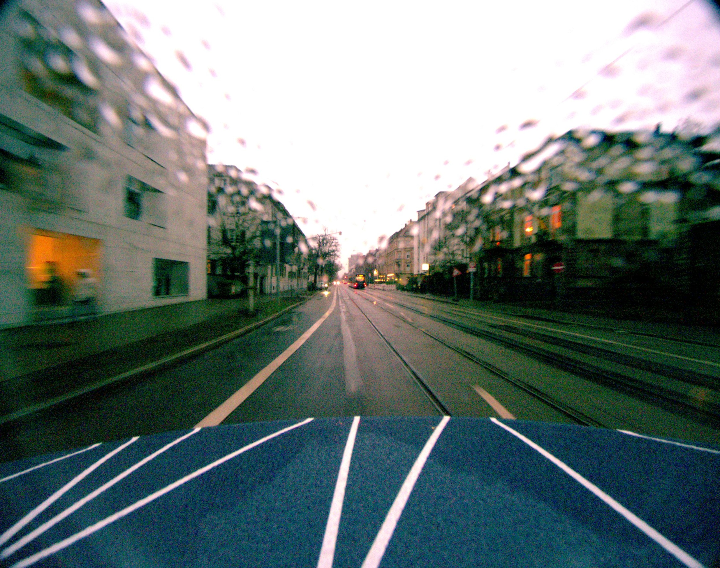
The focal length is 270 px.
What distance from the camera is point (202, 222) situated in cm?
1832

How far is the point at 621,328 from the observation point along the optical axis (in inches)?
402

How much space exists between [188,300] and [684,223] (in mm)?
28985

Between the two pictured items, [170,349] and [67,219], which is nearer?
[67,219]

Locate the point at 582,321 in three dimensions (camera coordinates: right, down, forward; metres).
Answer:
(9.79, 1.68, 11.78)

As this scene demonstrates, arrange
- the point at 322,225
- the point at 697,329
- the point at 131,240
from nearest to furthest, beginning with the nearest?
1. the point at 697,329
2. the point at 131,240
3. the point at 322,225

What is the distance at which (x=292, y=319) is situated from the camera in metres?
12.0

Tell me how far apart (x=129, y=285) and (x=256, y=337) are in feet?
27.2

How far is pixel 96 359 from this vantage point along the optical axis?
555cm

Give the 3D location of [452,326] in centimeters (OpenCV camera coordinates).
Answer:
(343, 159, 987)

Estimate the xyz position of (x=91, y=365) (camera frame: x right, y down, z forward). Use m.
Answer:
(-5.35, 1.62, 5.22)

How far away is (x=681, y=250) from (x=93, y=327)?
2751 cm

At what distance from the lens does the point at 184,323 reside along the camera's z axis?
10.0 m

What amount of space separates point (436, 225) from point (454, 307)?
34.6m

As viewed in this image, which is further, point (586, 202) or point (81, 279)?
point (586, 202)

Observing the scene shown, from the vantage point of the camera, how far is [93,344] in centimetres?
677

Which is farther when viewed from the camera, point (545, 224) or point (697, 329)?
point (545, 224)

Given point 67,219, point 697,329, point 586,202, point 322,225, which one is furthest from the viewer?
point 322,225

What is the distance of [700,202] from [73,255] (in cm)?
2956

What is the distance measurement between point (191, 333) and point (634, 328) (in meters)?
15.8

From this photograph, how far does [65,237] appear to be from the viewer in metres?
9.20

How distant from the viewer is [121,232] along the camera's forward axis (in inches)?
456

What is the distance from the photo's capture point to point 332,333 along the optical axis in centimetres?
862
